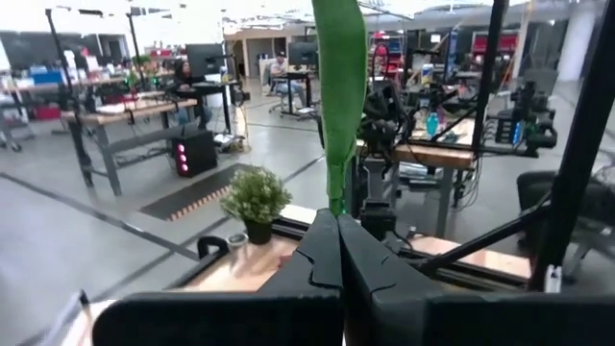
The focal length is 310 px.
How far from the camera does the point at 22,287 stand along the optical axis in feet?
6.661

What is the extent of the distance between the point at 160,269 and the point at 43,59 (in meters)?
5.336

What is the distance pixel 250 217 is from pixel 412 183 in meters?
2.115

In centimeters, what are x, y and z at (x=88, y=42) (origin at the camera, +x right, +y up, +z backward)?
(-316.6, 190.4, -441.3)

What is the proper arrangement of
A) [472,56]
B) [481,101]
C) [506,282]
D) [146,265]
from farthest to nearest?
[472,56], [146,265], [481,101], [506,282]

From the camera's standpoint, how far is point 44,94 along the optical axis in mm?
5229

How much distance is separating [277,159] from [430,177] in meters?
2.101

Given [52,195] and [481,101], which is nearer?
[481,101]

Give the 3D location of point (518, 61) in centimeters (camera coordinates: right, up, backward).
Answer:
(297.9, 161.7, -438.6)

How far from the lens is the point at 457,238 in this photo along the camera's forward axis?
89.81 inches

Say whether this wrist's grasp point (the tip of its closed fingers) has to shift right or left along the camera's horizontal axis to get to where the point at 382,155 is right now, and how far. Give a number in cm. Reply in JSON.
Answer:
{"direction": "right", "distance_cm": 17.6}

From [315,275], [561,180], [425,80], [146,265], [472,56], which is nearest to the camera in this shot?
[315,275]

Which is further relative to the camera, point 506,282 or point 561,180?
point 506,282

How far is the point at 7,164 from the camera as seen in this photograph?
4.293 meters

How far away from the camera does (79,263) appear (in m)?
2.246

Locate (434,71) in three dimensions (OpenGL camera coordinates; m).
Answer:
(1.224, 1.014, -3.022)

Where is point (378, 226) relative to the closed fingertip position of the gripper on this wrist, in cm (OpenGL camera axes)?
(16.2, -10.9, -67.3)

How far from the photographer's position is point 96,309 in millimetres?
498

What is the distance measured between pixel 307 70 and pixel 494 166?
351.9cm

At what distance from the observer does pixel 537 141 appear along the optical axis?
51.07 inches

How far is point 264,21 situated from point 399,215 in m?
4.318

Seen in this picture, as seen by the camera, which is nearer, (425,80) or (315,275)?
(315,275)

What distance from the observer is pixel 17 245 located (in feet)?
8.155

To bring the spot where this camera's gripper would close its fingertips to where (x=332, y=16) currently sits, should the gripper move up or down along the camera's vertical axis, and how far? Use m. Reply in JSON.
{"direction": "up", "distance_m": 0.068}

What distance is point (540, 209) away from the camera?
58.5cm

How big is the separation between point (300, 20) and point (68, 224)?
463.4 centimetres

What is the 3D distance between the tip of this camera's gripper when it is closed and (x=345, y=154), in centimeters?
2.7
